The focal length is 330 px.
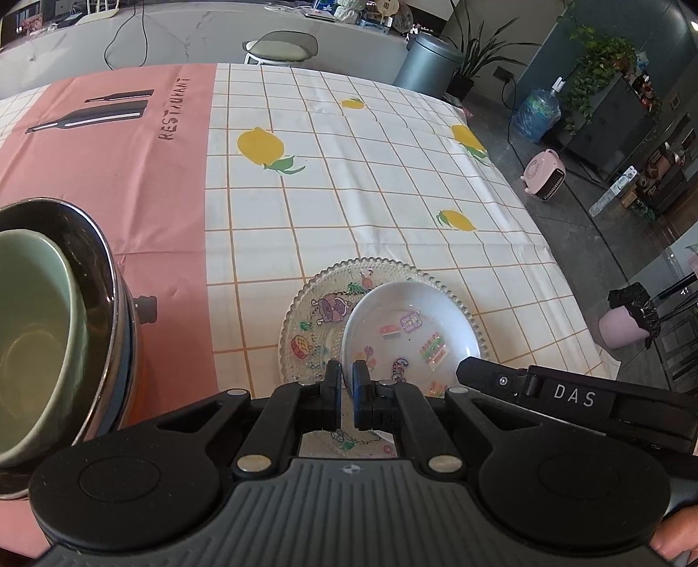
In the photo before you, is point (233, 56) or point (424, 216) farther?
point (233, 56)

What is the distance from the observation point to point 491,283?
29.1 cm

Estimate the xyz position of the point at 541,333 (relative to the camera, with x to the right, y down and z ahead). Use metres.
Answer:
(0.189, 0.041, 0.281)

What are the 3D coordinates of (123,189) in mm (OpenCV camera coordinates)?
(-186, -84, 211)

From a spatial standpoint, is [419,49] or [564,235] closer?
[419,49]

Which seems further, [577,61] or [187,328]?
[577,61]

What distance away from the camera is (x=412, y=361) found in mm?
183

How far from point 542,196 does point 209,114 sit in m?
1.498

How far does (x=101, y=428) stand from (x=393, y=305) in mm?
156

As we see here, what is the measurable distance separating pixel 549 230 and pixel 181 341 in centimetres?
148.1

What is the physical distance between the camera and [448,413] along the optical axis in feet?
0.295

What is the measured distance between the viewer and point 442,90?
4.077 feet

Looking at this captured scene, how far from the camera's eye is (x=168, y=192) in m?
0.224

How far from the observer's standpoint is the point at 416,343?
0.611 ft

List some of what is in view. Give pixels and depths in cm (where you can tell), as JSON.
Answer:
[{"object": "dark steel-rimmed bowl", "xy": [100, 279], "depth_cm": 9.3}, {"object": "pale green ceramic bowl", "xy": [31, 340]}, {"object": "pink cloth strip printed RESTAURANT", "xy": [109, 175], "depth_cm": 21.3}, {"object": "bench", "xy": [393, 183], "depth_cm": 32.0}]

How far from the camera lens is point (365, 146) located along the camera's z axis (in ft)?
1.121

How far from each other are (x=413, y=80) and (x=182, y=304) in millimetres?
1450

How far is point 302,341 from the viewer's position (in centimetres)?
18.1
